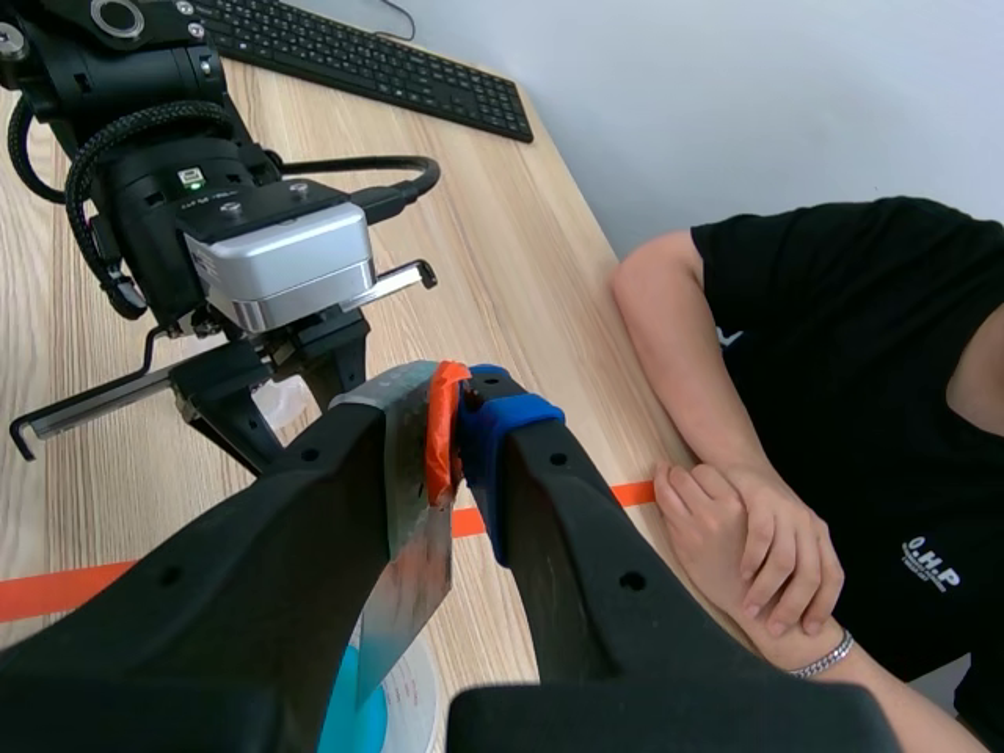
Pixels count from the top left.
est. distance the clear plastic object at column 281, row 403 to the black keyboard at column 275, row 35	45.9 cm.
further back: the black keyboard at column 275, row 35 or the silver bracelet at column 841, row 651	The black keyboard.
